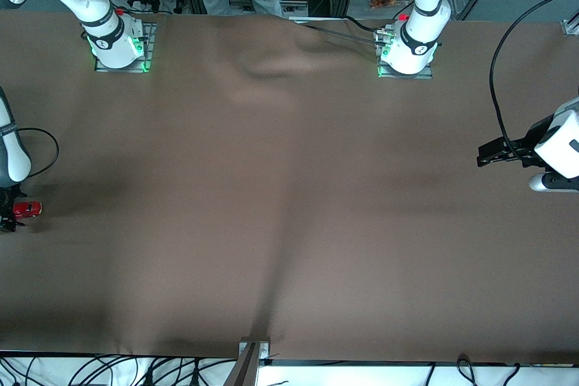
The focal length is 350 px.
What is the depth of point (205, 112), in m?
1.199
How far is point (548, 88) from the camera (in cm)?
123.1
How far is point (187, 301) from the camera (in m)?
0.998
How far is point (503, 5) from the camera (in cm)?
232.9
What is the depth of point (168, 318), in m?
0.983
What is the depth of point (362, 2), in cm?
218.8
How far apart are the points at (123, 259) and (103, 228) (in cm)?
12.2
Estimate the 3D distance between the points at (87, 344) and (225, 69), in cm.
96.4
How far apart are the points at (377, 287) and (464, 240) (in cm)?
30.8
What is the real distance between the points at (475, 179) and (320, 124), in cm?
52.4
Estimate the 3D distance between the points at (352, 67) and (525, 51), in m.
0.642
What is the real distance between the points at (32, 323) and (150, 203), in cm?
45.7
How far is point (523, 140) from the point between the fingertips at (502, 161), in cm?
11.4
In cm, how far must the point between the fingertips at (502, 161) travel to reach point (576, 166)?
21.4
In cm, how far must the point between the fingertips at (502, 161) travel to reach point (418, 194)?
41.7
